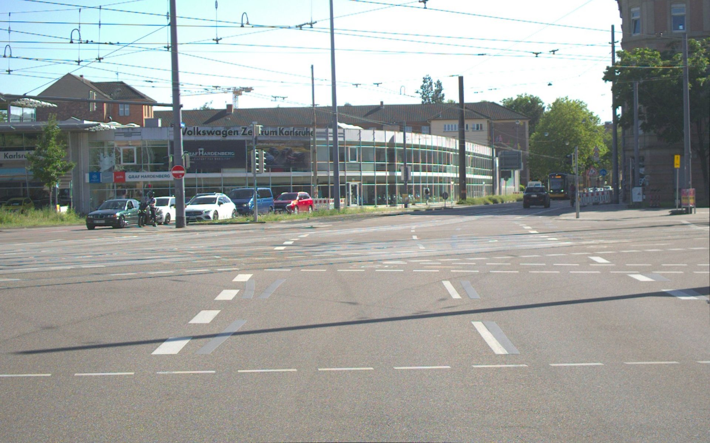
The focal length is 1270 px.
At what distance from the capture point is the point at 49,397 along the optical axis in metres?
9.78

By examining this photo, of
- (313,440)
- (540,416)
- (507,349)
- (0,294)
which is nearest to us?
(313,440)

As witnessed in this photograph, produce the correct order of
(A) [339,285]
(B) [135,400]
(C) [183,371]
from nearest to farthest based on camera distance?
1. (B) [135,400]
2. (C) [183,371]
3. (A) [339,285]

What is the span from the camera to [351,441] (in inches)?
310

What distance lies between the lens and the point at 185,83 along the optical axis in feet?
181

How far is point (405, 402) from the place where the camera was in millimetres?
9707

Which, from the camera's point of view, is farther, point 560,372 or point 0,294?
point 0,294

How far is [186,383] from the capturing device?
10501 mm

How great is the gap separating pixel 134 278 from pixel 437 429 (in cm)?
1387

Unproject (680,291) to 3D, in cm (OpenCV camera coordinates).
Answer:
(499, 112, 1925)

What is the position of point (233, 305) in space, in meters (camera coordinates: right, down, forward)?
(-1.63, 1.21, 17.35)

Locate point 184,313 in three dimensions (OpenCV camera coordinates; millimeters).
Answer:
(-2158, 1236, 16266)

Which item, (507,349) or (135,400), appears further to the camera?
(507,349)

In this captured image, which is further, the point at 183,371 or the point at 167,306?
the point at 167,306

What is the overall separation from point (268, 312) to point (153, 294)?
3183 mm

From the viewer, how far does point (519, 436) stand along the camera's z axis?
818cm

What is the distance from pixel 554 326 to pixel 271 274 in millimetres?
8574

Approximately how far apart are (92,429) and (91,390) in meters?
1.83

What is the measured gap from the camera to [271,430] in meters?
8.33

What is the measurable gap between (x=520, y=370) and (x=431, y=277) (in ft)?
35.0

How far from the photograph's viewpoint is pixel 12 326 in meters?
14.9

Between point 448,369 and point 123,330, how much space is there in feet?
16.0

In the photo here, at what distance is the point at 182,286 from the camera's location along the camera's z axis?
2012cm
